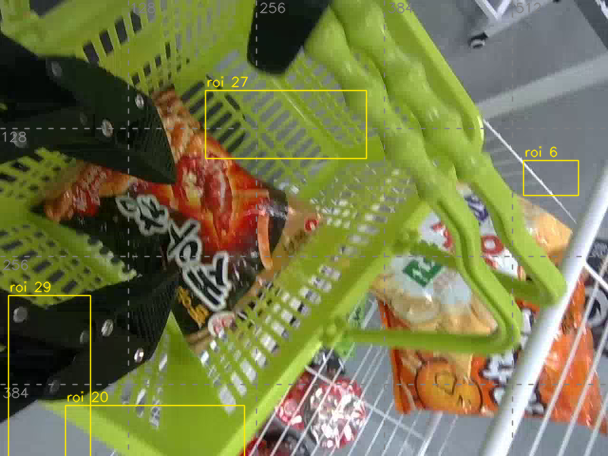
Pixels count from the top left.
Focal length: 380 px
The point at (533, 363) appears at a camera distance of 0.21 metres.
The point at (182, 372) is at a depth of 0.31 metres.
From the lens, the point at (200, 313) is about 0.32 metres away.
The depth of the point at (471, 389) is 0.43 metres.
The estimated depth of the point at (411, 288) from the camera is 0.40 metres.
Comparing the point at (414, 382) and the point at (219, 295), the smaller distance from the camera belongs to the point at (219, 295).
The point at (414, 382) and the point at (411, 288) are 0.15 metres apart.
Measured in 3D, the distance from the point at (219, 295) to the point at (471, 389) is 0.32 metres.
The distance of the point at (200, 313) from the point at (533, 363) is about 0.25 metres.
